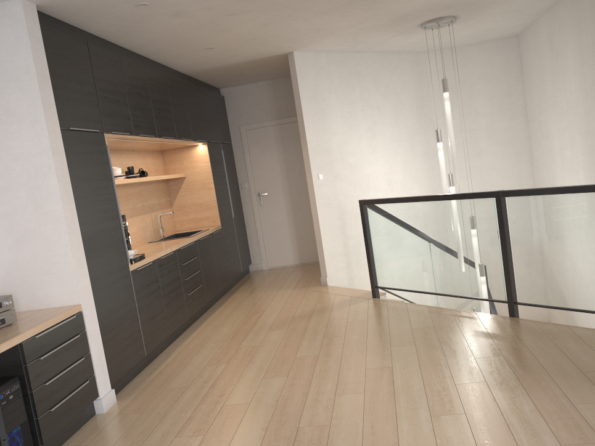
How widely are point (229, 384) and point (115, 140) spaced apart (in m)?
2.27

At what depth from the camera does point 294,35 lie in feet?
17.7

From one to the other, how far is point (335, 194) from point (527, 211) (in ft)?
9.00

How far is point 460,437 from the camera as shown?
2652mm

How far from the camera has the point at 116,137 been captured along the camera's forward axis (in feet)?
14.5

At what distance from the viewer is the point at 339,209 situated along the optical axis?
256 inches

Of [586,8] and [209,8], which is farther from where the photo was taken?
[586,8]

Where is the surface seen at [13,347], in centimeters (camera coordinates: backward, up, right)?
(-298, -67, -154)

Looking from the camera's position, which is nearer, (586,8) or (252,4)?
(252,4)

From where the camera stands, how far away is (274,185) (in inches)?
313

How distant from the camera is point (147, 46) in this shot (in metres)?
4.97

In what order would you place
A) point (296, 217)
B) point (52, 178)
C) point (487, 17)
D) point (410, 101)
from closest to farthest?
point (52, 178) < point (487, 17) < point (410, 101) < point (296, 217)

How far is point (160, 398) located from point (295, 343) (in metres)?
1.19

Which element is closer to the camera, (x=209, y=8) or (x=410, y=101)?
(x=209, y=8)

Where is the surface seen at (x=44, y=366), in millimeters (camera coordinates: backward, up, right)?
(-3124, -817, -1444)

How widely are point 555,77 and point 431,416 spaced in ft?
15.2

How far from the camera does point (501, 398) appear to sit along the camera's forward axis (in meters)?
2.97

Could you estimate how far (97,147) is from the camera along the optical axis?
4064mm

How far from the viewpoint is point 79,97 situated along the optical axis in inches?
154

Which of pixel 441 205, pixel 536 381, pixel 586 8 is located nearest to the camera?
pixel 536 381

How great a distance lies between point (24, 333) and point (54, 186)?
980 millimetres

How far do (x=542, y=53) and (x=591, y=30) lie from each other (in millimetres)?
1443

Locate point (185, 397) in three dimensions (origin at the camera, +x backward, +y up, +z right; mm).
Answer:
(-3687, -1178, -752)
